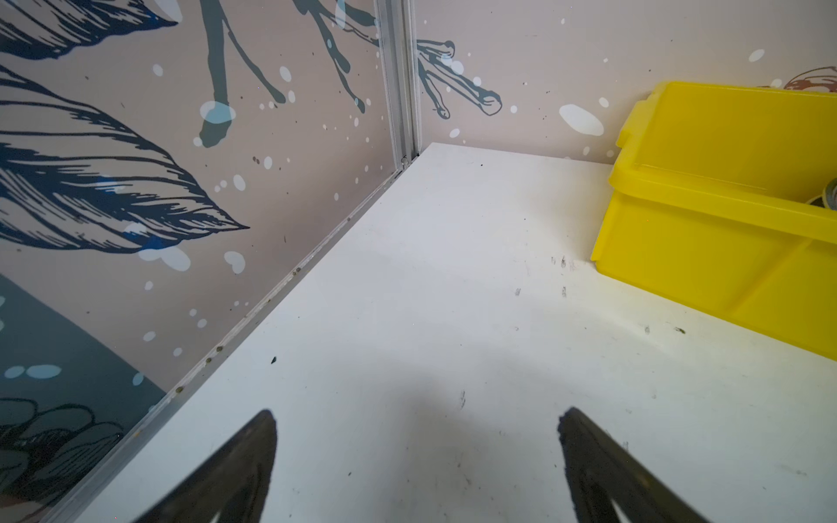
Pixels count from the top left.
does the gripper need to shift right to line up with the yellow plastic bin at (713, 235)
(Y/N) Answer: Y
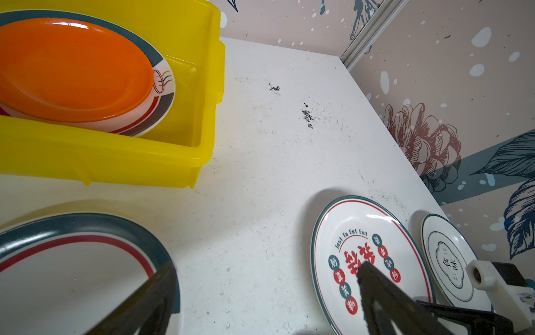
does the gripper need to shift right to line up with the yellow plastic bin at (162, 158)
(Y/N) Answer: N
